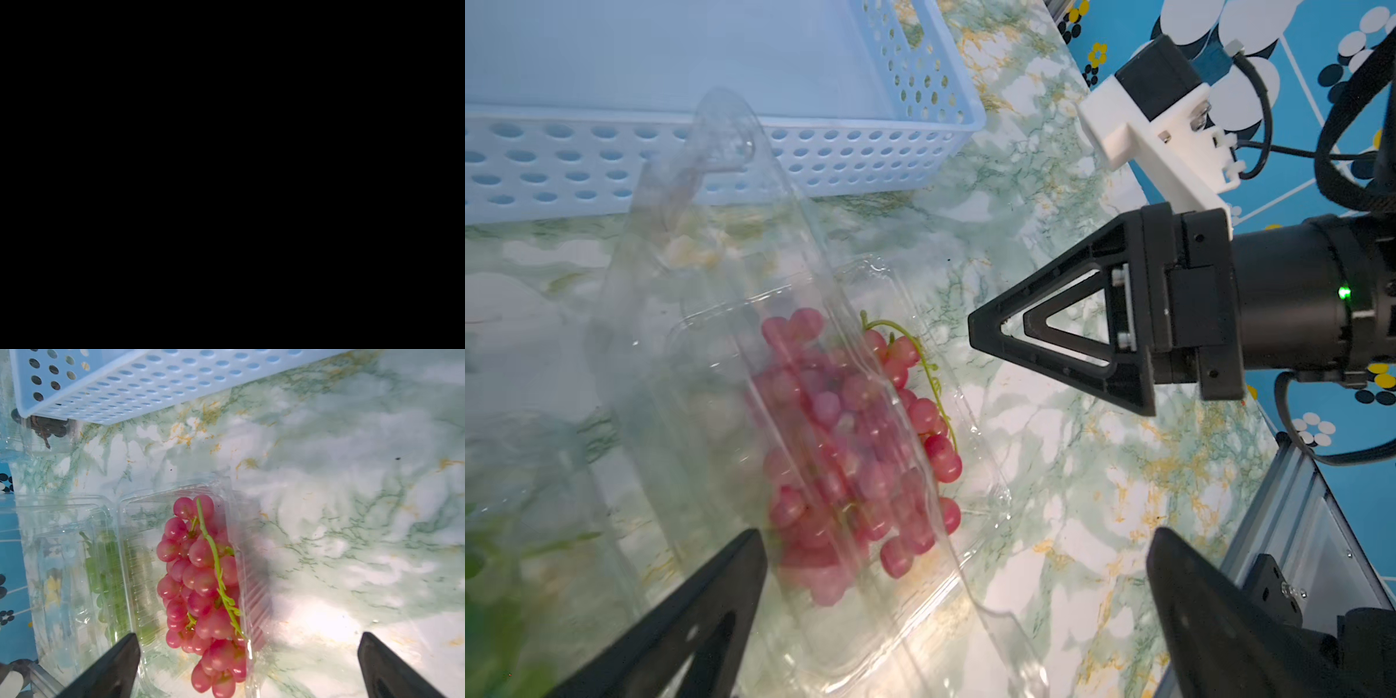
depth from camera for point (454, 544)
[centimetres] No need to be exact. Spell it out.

twelve centimetres

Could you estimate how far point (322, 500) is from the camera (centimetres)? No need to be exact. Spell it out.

sixteen centimetres

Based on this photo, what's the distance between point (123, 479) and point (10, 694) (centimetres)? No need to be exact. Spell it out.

sixty-seven centimetres

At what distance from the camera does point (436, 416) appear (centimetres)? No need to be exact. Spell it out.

twelve centimetres

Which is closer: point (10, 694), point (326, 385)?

point (326, 385)

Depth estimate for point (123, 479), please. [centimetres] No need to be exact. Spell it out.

twenty-eight centimetres

